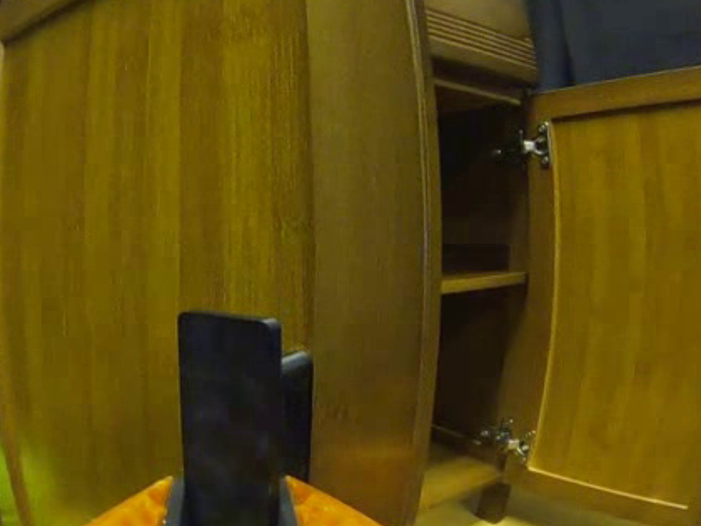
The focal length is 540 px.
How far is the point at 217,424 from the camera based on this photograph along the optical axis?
0.119 metres

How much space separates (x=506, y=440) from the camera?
1.946 ft

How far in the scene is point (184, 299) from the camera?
0.577 feet

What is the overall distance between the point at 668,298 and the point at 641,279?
3.5 centimetres

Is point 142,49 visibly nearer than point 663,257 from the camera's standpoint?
Yes

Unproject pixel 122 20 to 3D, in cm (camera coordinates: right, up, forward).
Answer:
(-9.1, 11.7, 18.8)

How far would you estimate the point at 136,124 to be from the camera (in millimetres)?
186

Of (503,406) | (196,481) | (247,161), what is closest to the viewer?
(196,481)

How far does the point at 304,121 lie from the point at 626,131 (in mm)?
423

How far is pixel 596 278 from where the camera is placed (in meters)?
0.499

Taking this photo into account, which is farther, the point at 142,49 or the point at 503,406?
the point at 503,406

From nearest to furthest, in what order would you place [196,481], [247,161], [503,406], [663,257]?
1. [196,481]
2. [247,161]
3. [663,257]
4. [503,406]

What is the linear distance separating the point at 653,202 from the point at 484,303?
251 mm

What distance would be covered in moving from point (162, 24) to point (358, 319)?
145 mm

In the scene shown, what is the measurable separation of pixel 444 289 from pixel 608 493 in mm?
323

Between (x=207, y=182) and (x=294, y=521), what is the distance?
12.2cm

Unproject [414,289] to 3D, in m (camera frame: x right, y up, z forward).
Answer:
(0.017, -0.008, 0.141)

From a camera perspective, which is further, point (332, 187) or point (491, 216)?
point (491, 216)

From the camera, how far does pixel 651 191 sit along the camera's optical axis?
44.1cm

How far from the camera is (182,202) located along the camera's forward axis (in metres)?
0.176

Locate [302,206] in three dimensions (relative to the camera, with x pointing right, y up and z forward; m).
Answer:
(-0.014, 0.019, 0.156)

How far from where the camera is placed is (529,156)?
545 mm

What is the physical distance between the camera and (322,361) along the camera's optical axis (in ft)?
0.497
